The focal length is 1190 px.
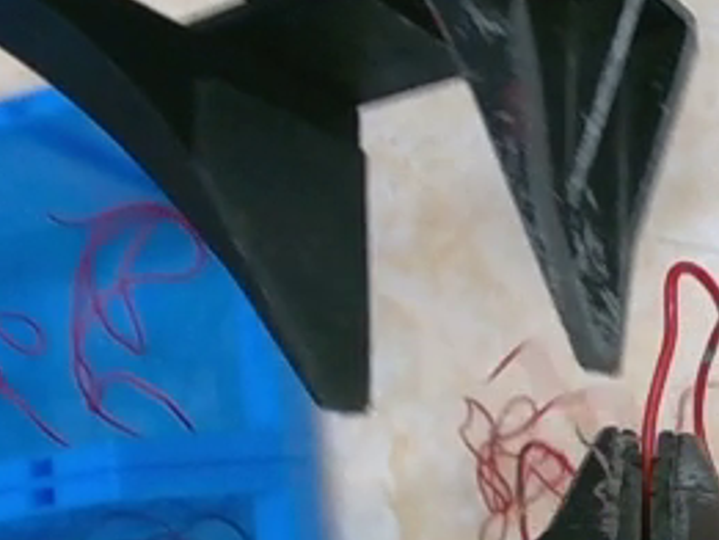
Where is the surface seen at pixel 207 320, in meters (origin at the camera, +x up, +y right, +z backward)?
(-0.024, -0.066, -0.585)

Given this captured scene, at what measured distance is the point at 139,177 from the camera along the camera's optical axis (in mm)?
575

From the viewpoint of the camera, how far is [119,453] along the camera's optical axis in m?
0.463

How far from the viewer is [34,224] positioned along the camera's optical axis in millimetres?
625

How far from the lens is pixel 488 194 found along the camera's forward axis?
1.764 feet

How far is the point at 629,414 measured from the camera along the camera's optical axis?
0.492 m

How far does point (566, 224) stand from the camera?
228 millimetres

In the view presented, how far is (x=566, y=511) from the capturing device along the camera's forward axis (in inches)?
4.44

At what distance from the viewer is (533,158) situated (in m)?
0.223

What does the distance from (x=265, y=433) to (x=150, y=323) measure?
0.124 meters

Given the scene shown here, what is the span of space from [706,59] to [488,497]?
0.213 m

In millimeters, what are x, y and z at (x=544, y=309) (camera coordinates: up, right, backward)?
(-17, 81, -516)

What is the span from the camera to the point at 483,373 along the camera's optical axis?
20.63 inches

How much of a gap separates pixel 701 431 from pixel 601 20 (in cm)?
28.3

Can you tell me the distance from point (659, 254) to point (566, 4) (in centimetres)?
28.0

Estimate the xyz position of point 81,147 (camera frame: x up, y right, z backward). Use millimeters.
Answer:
(50, -110, -538)
